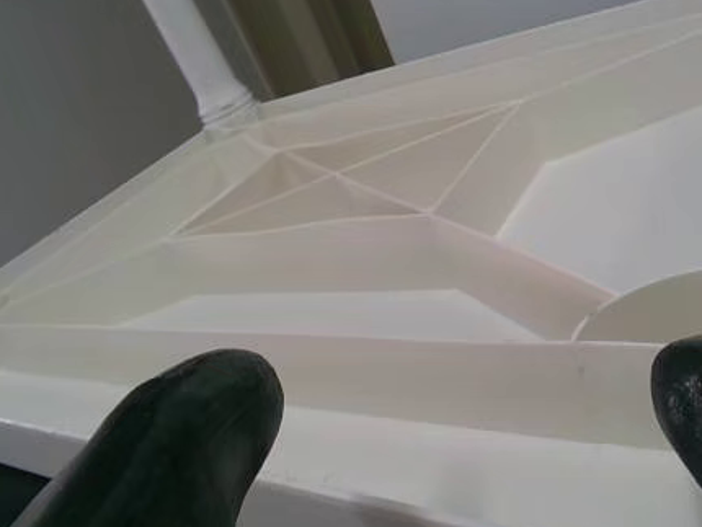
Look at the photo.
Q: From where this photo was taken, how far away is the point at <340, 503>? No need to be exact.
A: 13cm
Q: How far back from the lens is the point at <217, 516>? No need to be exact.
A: 8cm
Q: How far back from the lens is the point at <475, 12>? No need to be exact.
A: 48cm
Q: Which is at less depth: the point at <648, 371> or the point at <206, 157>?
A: the point at <648, 371>
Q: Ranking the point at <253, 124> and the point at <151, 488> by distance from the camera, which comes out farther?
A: the point at <253, 124>
